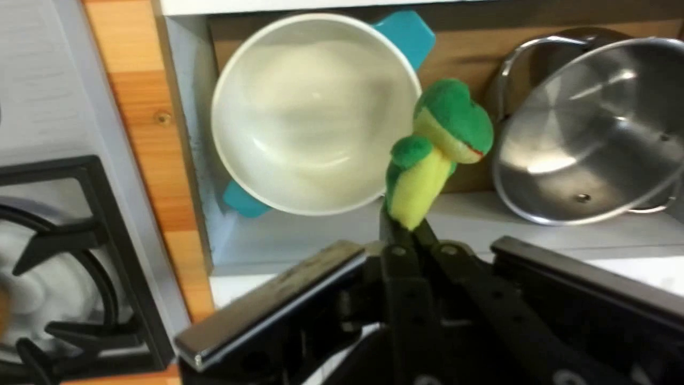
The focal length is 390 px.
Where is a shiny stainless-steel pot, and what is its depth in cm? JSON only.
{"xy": [588, 159], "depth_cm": 28.2}
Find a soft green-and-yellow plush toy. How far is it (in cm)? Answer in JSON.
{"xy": [417, 177], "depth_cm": 14.1}
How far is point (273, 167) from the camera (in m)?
0.26
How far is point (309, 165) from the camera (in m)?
0.28
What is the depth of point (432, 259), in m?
0.12
